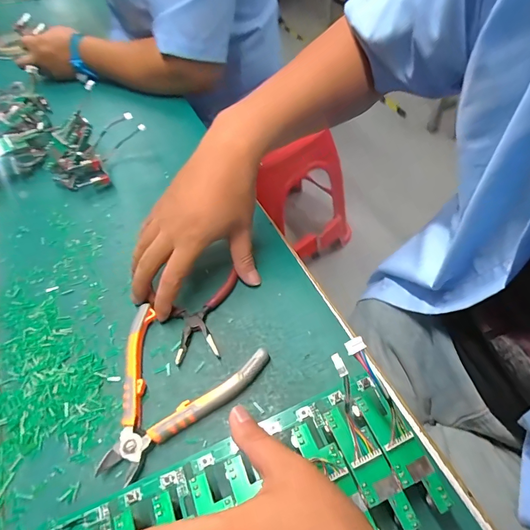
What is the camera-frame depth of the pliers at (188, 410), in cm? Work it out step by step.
Opposite edges: (155, 315), (95, 473)
Real span parallel to the image plane ~ 15.2 cm
Span in the image = sqrt((155 - 95)**2 + (473 - 315)**2) = 169 px
Focal length ~ 360 px
Depth = focal length * real span / span in the image = 360 * 15.2 / 169 = 32.4 cm
